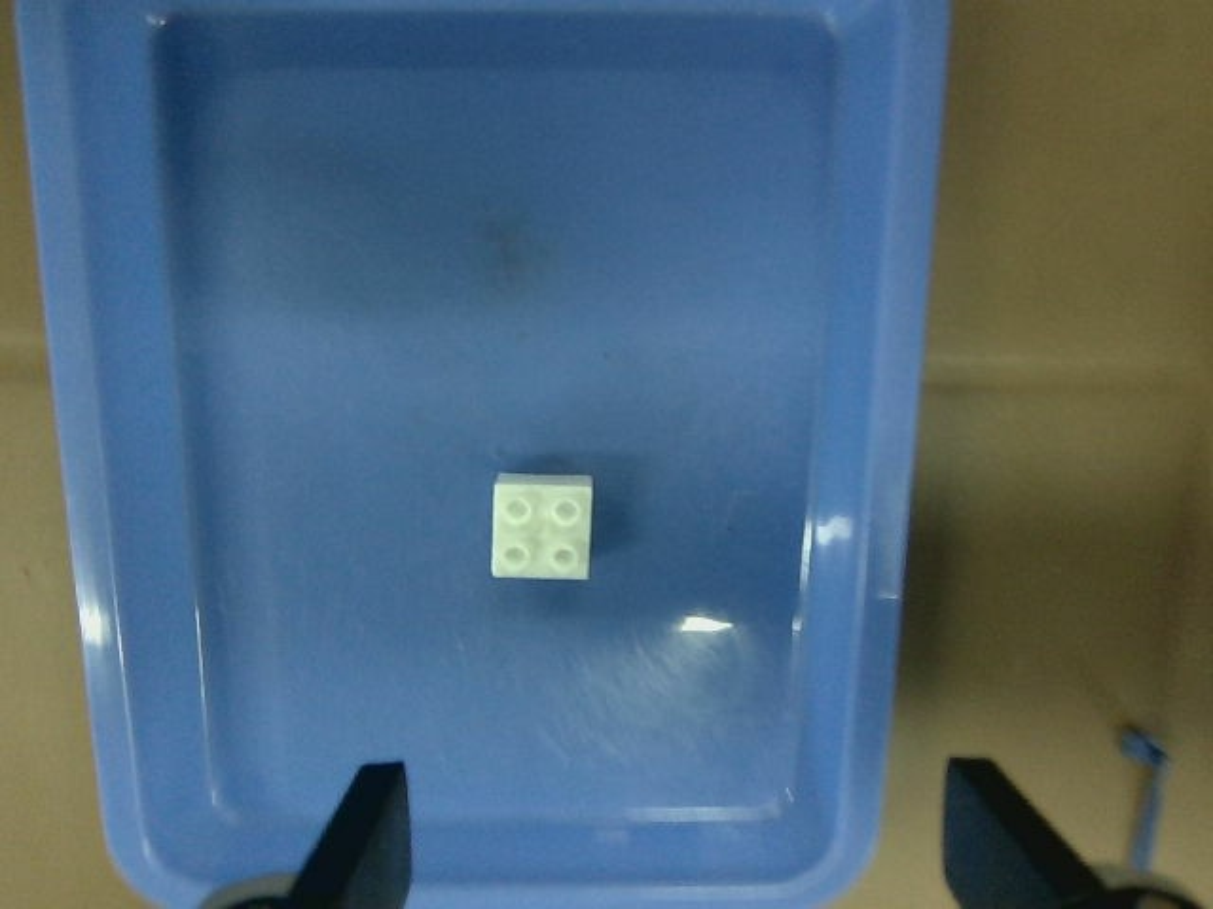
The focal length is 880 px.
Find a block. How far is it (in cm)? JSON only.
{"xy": [541, 512], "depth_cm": 29.4}
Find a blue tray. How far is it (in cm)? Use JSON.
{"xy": [381, 254], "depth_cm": 29.2}
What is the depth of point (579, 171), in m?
0.289
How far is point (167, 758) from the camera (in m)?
0.299
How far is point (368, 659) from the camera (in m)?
0.317
